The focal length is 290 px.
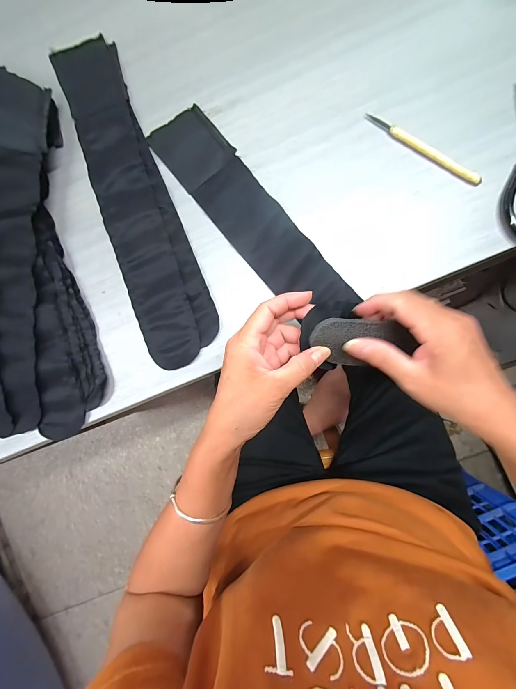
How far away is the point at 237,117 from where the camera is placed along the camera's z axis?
13.84 inches

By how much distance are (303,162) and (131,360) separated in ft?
1.029

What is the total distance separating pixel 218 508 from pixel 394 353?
221 mm

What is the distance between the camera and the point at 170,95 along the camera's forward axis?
35.6 centimetres

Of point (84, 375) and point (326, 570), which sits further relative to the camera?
point (84, 375)

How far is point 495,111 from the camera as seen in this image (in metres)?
0.321

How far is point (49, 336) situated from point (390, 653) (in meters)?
0.430

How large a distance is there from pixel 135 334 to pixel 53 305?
10.0 cm

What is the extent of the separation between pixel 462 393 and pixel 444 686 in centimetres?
18.6

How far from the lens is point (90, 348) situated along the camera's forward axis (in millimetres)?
349

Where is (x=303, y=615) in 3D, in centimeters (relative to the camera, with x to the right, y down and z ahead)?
(3.5, 20.7, 22.0)

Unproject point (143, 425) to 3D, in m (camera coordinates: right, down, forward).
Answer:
(-0.427, 0.302, 1.073)

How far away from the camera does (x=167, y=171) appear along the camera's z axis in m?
0.353

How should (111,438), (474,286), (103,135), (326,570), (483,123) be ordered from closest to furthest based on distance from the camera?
(326,570) → (483,123) → (103,135) → (474,286) → (111,438)

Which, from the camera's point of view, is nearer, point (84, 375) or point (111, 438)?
point (84, 375)

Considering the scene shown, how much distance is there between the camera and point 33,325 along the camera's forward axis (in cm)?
33.6

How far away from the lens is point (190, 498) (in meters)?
0.268

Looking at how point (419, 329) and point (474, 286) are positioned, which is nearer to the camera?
point (419, 329)

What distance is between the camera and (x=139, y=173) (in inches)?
13.85

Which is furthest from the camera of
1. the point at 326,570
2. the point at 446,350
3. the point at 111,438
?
the point at 111,438

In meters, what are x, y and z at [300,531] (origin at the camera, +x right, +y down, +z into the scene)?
(0.045, 0.202, 0.311)

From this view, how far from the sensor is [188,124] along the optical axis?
0.351m

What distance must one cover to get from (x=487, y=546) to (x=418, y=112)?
893 millimetres
